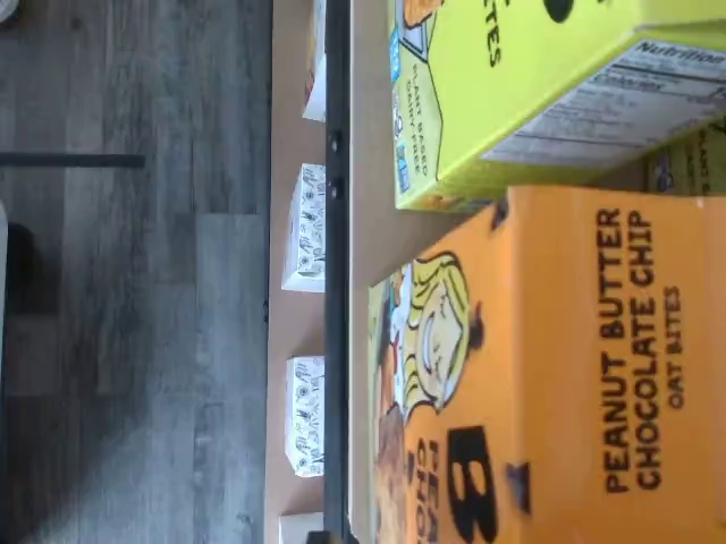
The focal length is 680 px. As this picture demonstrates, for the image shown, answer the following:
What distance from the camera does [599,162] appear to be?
0.20 meters

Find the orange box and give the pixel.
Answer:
(568, 375)

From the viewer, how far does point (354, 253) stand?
0.26 meters

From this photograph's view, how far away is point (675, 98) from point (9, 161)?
96.5 cm

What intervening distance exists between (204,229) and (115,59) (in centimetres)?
27.3

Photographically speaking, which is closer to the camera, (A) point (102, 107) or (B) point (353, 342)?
(B) point (353, 342)

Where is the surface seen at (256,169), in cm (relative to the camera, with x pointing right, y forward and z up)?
(-17.0, 100.2, 16.9)

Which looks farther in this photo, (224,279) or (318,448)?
(224,279)

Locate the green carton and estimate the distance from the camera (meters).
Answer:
(511, 91), 0.171 meters

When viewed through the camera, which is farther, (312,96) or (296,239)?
(312,96)

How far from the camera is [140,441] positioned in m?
0.92

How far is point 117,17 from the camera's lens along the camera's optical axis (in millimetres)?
988

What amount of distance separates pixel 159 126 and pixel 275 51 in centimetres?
19.6

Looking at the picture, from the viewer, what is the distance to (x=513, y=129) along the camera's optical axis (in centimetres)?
17.5

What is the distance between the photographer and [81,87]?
0.96 meters

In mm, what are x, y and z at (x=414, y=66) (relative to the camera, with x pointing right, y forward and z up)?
(15, 237, 75)

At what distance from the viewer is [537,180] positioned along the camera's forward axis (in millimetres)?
223

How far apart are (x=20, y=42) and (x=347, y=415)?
92.9cm

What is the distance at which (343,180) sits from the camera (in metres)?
0.28
